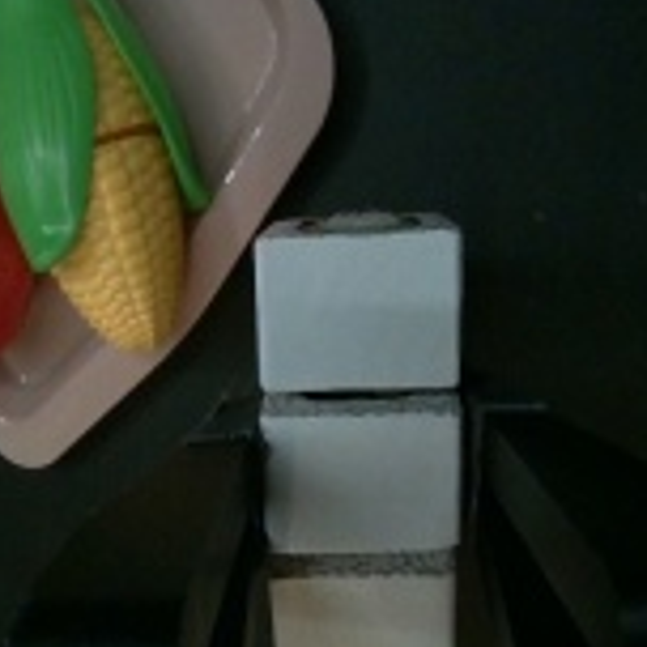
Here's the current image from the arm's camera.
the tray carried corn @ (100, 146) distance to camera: 0.158 meters.
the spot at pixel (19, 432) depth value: 0.212 meters.
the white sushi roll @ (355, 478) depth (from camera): 0.112 meters.
